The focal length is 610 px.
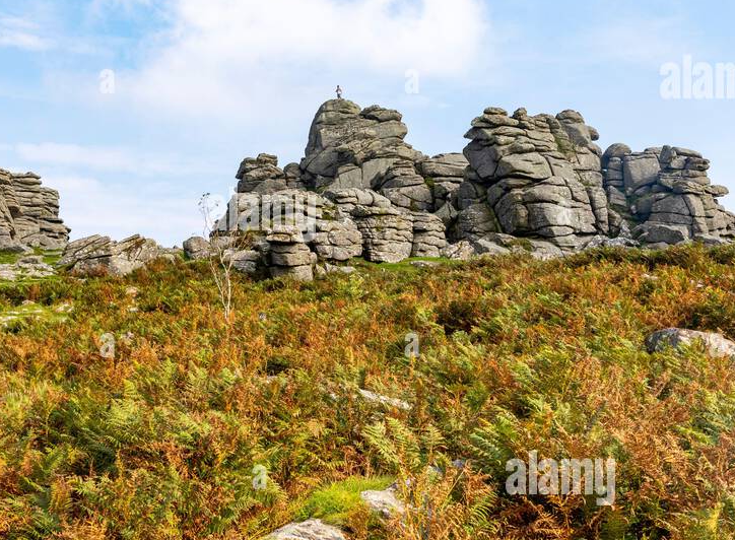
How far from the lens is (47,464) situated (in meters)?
6.20

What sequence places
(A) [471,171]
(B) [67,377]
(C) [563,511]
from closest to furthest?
(C) [563,511] → (B) [67,377] → (A) [471,171]

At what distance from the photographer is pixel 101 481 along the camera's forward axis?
228 inches

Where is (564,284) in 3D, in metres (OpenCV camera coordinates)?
(4.72, 0.35, 16.19)

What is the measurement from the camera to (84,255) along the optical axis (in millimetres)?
28716

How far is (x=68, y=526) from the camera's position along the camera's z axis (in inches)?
199

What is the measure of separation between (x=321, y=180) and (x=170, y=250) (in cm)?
2686

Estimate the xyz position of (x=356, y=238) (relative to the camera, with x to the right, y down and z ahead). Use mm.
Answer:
(-700, -1689, 32363)

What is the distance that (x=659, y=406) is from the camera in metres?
7.11

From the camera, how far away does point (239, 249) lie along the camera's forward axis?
78.6 ft

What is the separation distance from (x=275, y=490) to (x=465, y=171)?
49.3m

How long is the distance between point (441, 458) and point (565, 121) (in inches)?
2700

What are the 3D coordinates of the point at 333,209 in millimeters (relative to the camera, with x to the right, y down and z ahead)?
(-1982, -3310, 33508)

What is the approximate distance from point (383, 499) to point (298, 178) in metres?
55.6

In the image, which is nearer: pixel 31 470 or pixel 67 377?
pixel 31 470

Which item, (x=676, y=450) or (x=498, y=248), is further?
(x=498, y=248)

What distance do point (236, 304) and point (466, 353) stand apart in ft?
33.5

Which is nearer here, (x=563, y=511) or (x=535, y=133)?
(x=563, y=511)

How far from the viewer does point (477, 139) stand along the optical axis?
53.9 m

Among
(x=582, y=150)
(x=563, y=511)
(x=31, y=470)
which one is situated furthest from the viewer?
(x=582, y=150)

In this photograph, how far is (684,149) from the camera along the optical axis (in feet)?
221

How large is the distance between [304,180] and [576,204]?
23.6 metres

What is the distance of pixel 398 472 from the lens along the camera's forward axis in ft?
20.5
